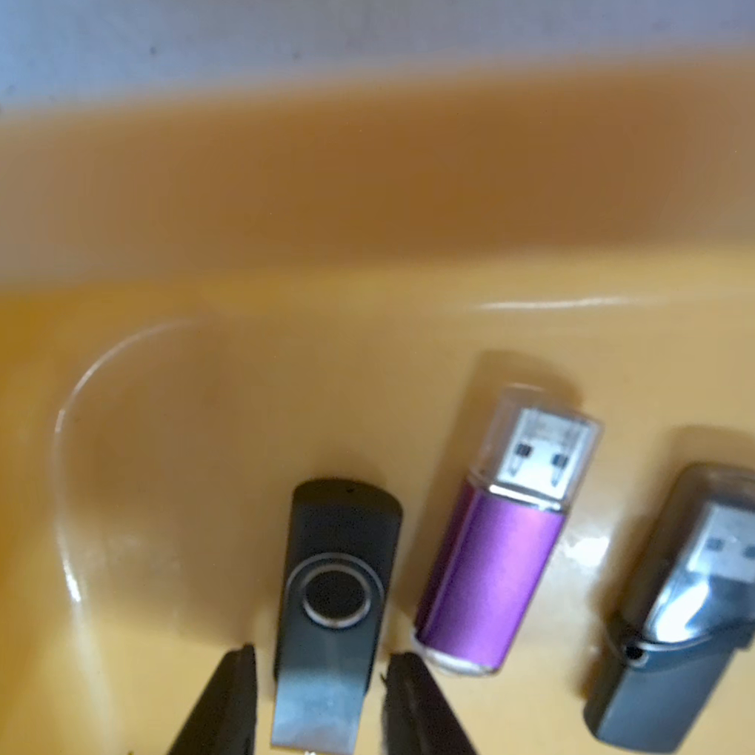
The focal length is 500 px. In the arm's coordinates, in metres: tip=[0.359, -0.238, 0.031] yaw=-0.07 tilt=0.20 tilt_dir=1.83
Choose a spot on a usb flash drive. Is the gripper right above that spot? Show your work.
Usb flash drive: at (736, 522)
Spot straight below the gripper: (327, 680)
Gap right in the image ≈ 0.066 m
Gap up in the image ≈ 0.035 m
Image right, in the arm's axes = (cos(yaw), sin(yaw)) = (cos(-0.07), sin(-0.07)) = (0.998, -0.070)
Image up, in the arm's axes = (-sin(yaw), cos(yaw)) = (0.070, 0.998)
Move = gap right × image right + gap up × image up = 0.066 × (0.998, -0.070) + 0.035 × (0.070, 0.998) = (0.068, 0.030) m
Target = tip + move = (0.359, -0.238) + (0.068, 0.030) = (0.427, -0.208) m
Length of the move = √(0.068² + 0.030²) = 0.074 m
Lined up (within 0.02 m)? 0.074 ≥ 0.02, so no
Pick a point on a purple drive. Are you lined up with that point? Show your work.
Purple drive: at (524, 476)
Spot straight below the gripper: (327, 680)
Gap right in the image ≈ 0.032 m
Gap up in the image ≈ 0.040 m
Image right, in the arm's axes = (cos(yaw), sin(yaw)) = (cos(-0.07), sin(-0.07)) = (0.998, -0.070)
Image up, in the arm's axes = (-sin(yaw), cos(yaw)) = (0.070, 0.998)
Move = gap right × image right + gap up × image up = 0.032 × (0.998, -0.070) + 0.040 × (0.070, 0.998) = (0.035, 0.038) m
Target = tip + move = (0.359, -0.238) + (0.035, 0.038) = (0.394, -0.200) m
Length of the move = √(0.035² + 0.038²) = 0.052 m
Lined up (within 0.02 m)? 0.052 ≥ 0.02, so no
